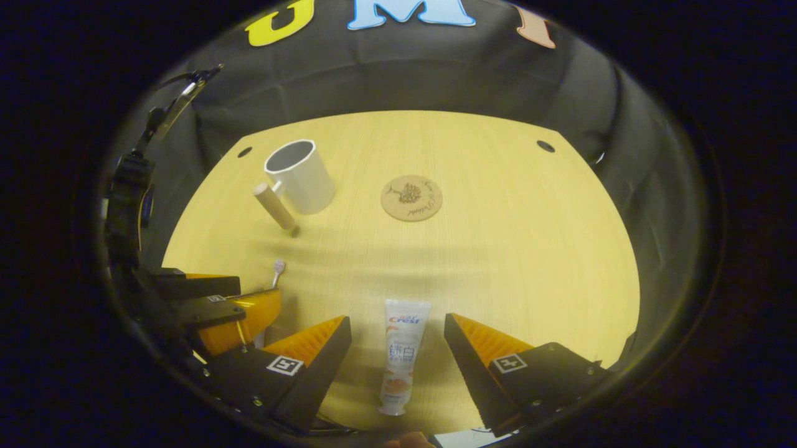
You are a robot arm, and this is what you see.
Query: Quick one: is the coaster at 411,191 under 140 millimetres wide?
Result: Yep.
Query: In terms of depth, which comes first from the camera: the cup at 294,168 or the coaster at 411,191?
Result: The cup.
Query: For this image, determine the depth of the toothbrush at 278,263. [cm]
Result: 23.6 centimetres.
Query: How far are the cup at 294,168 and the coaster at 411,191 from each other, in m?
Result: 0.166 metres.
